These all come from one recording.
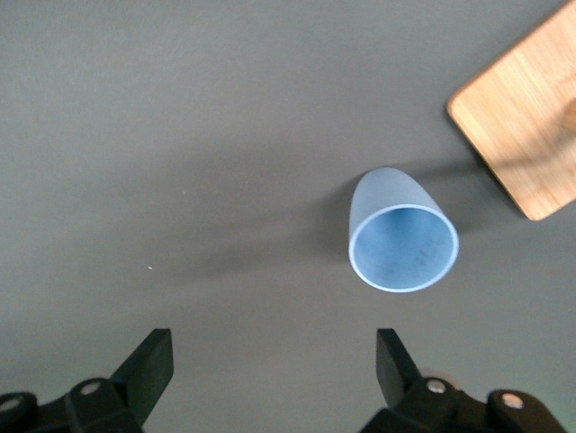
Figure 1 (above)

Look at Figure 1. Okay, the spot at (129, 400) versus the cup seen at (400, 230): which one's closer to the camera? the spot at (129, 400)
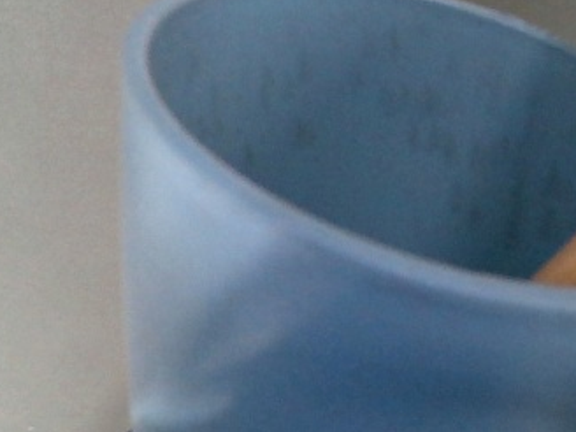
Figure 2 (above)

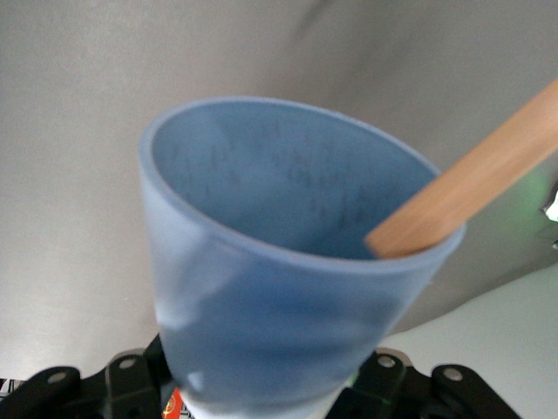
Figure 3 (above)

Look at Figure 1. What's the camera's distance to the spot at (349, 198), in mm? around 350 millimetres
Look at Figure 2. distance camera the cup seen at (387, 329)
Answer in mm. around 67 millimetres
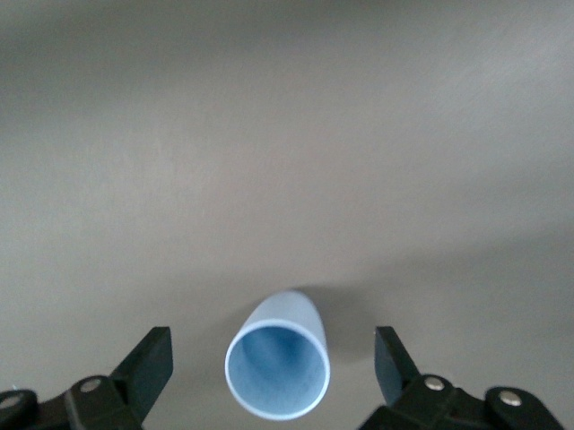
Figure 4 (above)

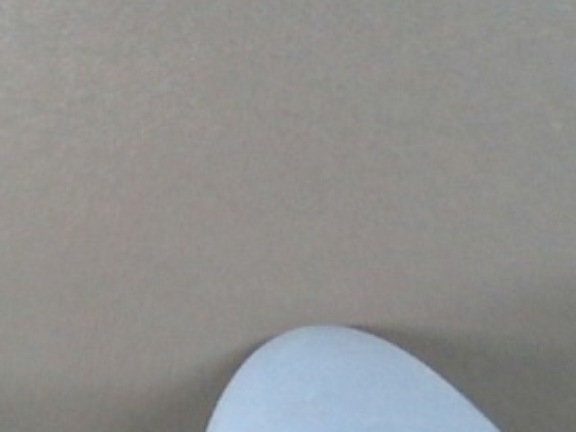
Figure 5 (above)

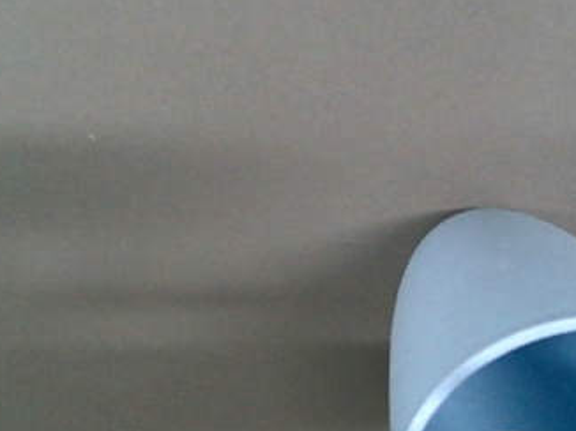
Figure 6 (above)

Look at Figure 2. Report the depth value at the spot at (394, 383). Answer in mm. around 71 millimetres
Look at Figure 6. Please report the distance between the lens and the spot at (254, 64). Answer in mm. around 210 millimetres
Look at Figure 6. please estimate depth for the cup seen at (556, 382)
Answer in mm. around 210 millimetres
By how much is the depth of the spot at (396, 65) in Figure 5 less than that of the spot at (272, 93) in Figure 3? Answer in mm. 171 millimetres
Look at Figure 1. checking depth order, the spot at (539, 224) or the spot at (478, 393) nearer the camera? the spot at (539, 224)
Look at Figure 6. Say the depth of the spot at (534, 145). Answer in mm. around 217 millimetres
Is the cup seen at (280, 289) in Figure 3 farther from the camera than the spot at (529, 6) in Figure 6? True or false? false
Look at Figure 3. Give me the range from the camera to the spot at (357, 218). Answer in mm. around 139 millimetres
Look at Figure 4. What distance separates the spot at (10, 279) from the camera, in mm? around 386 millimetres
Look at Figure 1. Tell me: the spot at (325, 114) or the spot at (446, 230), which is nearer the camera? the spot at (446, 230)
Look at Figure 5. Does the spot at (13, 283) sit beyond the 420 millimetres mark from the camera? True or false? false
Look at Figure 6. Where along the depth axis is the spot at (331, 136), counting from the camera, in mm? around 217 millimetres
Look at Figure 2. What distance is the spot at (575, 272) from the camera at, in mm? around 90 millimetres
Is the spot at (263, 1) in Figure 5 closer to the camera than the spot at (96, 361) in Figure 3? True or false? true
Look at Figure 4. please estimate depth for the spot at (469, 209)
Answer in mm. around 326 millimetres
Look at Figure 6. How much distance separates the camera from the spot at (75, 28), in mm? around 208 millimetres
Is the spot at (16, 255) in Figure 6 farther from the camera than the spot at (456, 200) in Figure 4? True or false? false
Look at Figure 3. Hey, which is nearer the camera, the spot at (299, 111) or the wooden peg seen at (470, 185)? the wooden peg seen at (470, 185)
